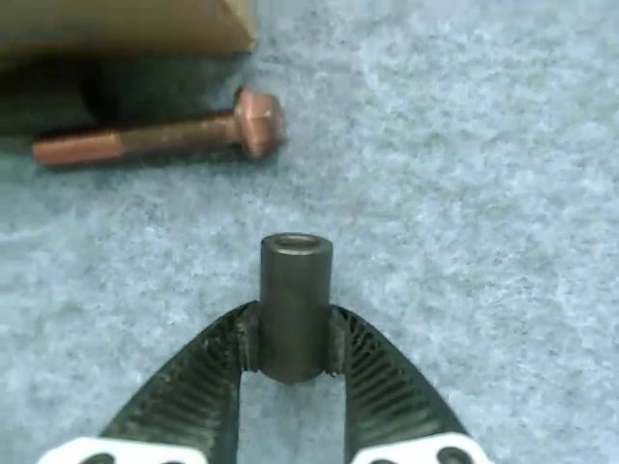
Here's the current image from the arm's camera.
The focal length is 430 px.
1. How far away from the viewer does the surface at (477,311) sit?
~5.0 in
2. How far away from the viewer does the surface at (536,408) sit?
~5.2 in
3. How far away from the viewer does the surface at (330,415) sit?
~5.3 in
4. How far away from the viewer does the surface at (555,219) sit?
~4.9 in
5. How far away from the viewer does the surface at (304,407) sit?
~5.3 in
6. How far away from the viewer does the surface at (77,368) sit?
~5.5 in
